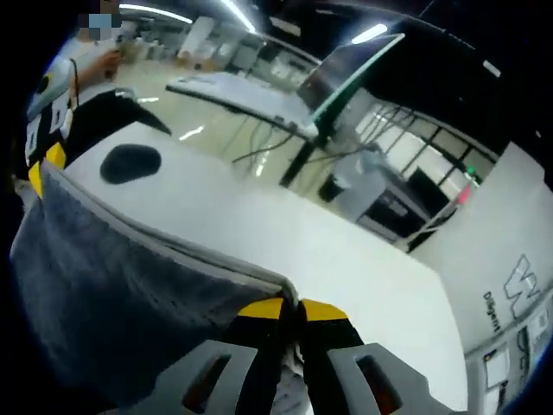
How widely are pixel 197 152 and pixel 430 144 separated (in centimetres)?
418.1

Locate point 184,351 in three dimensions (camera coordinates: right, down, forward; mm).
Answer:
(-80, 105, 95)

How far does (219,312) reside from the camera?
4.25 inches

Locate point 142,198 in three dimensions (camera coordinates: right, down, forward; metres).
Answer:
(-0.181, -0.021, 0.172)

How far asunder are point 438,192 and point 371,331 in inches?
123.34

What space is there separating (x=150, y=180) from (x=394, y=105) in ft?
18.148

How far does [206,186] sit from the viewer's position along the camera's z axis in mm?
248

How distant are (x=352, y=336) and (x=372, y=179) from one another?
1.998 meters

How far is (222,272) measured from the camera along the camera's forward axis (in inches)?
4.40

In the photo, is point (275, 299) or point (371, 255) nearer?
point (275, 299)

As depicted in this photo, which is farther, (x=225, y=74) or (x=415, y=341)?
(x=225, y=74)

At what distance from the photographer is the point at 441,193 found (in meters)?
2.196

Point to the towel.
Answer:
[104,294]

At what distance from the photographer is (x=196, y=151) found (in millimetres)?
289

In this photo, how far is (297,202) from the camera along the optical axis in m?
0.350

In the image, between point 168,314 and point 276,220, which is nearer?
point 168,314

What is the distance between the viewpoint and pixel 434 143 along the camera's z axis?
8.762ft

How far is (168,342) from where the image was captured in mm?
92
